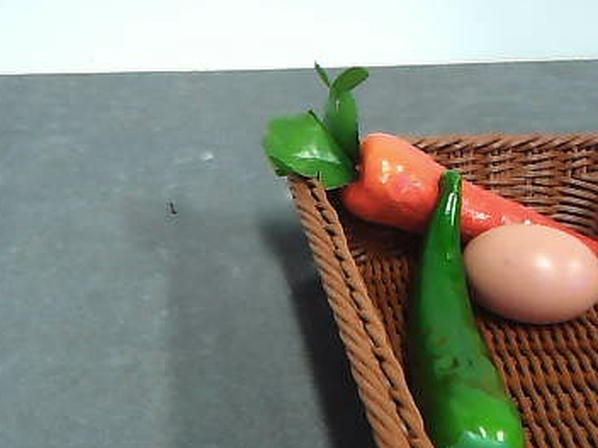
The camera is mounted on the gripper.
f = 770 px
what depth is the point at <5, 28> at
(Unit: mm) Approx. 676 mm.
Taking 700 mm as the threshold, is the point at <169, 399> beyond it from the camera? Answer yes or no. No.
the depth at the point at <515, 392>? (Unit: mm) Approx. 318 mm.
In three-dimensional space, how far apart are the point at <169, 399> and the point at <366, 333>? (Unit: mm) Approx. 102 mm.
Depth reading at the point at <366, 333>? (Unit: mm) Approx. 261 mm.
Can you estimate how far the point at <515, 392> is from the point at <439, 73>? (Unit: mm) Approx. 493 mm.
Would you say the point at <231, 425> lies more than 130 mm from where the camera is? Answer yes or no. Yes.
